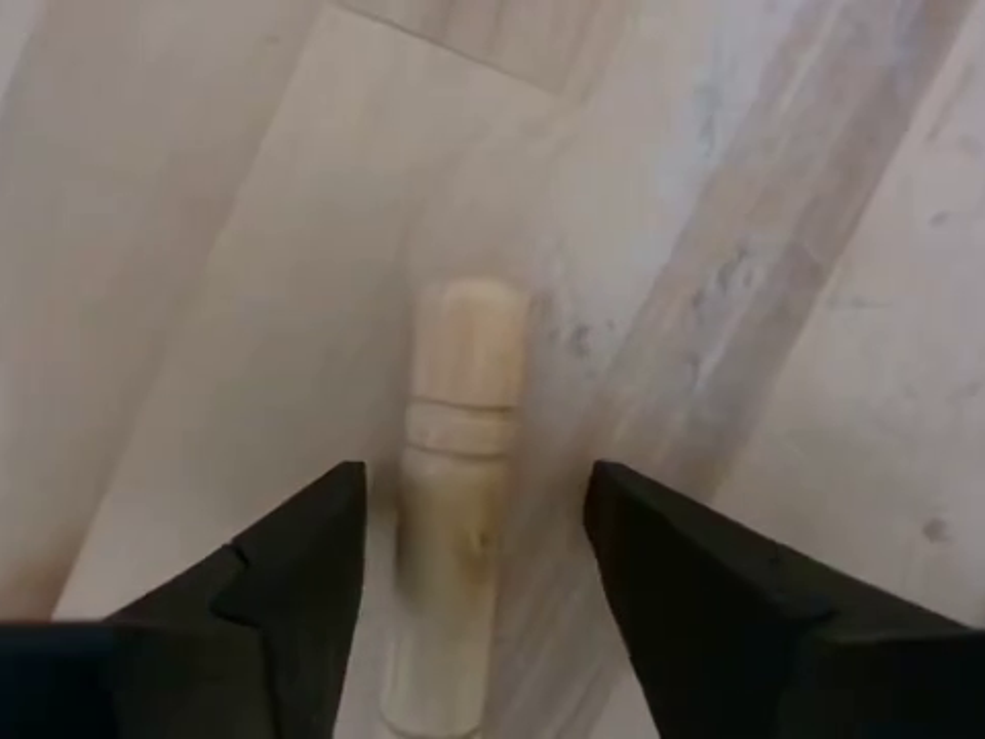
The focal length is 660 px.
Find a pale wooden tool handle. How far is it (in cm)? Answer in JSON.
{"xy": [470, 349], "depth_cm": 9.7}
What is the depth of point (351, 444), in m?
0.11
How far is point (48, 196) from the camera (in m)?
0.11
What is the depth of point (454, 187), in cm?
10.6
